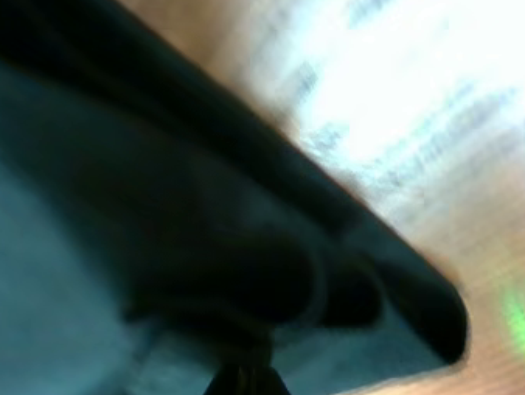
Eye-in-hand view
Does the TCP fall short of the dark fabric at pixel x=30, y=254 after 1 cm along its heading?
=> yes
sideways + vertical offset from gripper axis to the dark fabric at pixel x=30, y=254
A rough figure will do.
=> left: 5 cm and up: 1 cm
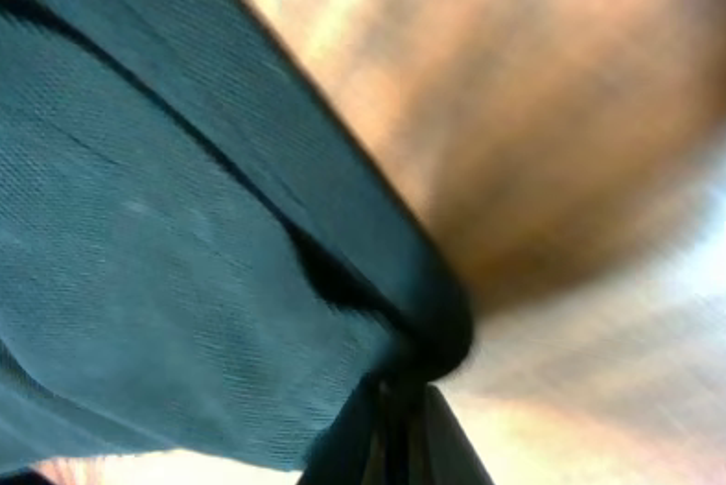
sideways + vertical offset from gripper axis to the dark fabric at pixel x=128, y=266
A rough figure will do.
=> left: 5 cm and up: 2 cm
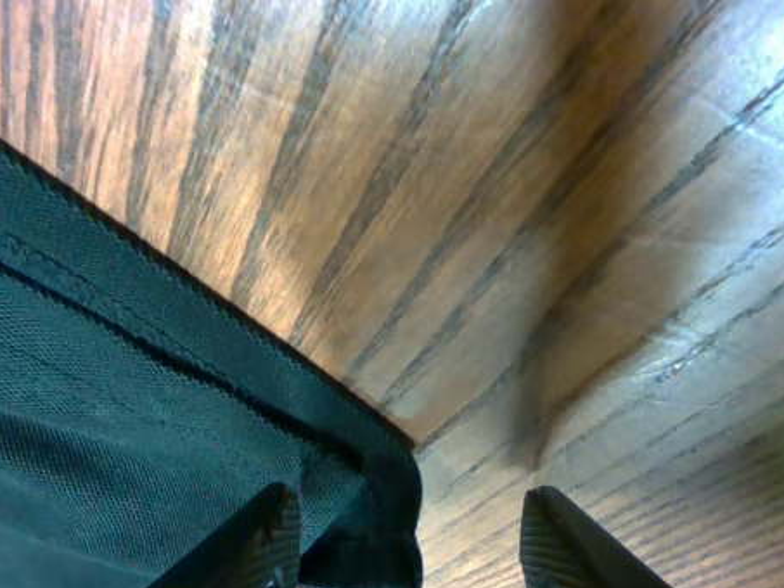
sideways + vertical offset from gripper axis to the black fabric at pixel x=89, y=407
A rough figure will do.
=> left: 6 cm and up: 1 cm
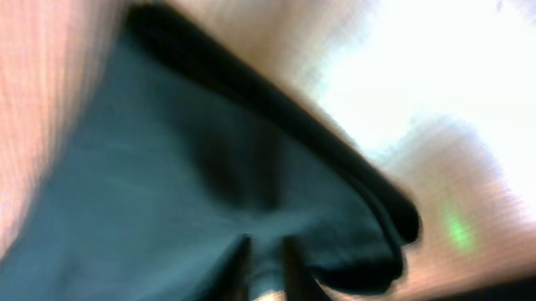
sideways + vertical offset from gripper axis to the dark fabric at pixel x=198, y=164
A rough figure will do.
=> left: 3 cm and up: 2 cm
